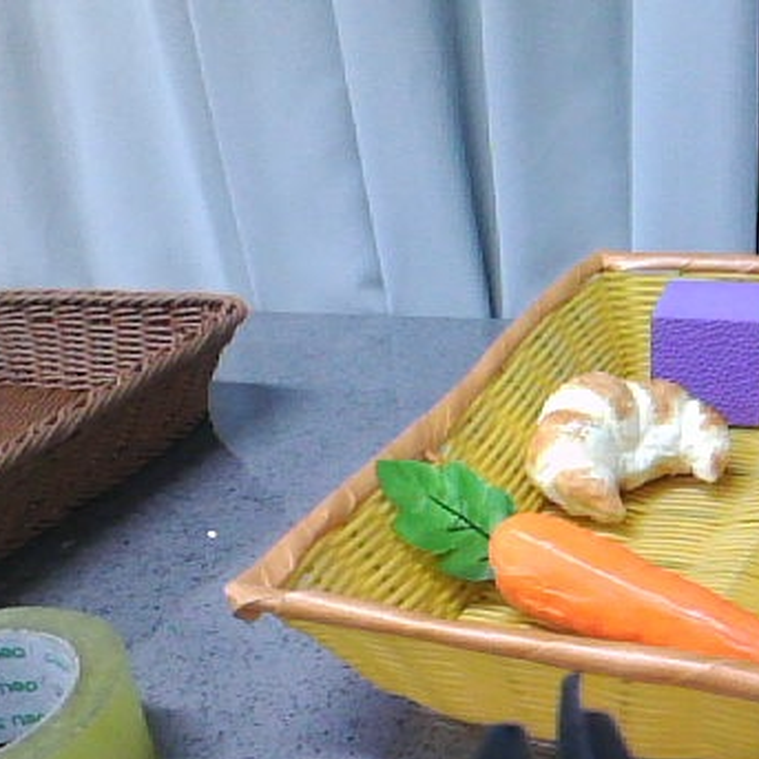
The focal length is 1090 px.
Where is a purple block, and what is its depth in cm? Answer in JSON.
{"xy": [711, 326], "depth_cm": 55.5}
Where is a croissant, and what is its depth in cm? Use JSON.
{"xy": [614, 432], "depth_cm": 51.2}
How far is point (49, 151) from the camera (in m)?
0.871
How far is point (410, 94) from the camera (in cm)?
74.7
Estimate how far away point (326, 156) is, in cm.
79.3
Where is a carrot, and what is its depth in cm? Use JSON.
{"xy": [569, 576], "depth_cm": 40.9}
